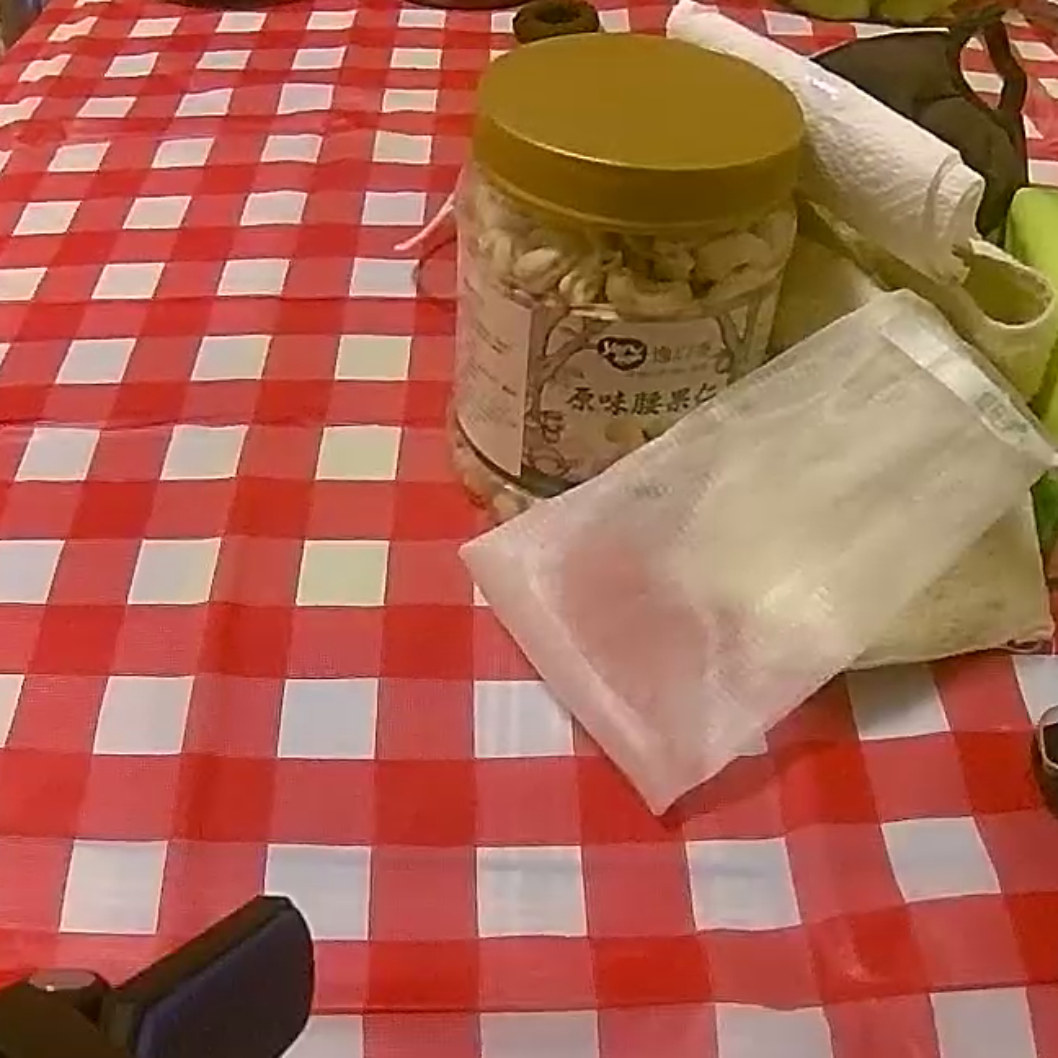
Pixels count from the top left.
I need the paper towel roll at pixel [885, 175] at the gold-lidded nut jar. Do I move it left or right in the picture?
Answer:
Left.
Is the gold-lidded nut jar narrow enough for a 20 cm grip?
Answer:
Yep.
